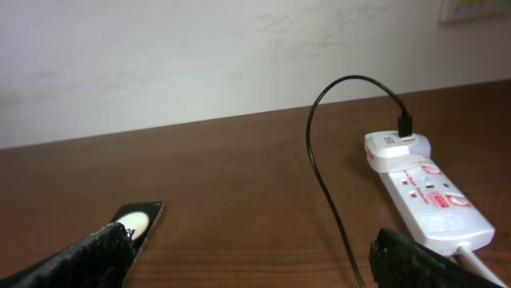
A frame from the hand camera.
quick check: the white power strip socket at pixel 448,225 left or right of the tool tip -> right
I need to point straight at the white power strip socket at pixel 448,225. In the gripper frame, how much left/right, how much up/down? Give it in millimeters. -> 188 mm right; 104 mm down
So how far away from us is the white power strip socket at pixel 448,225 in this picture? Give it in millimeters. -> 249 mm
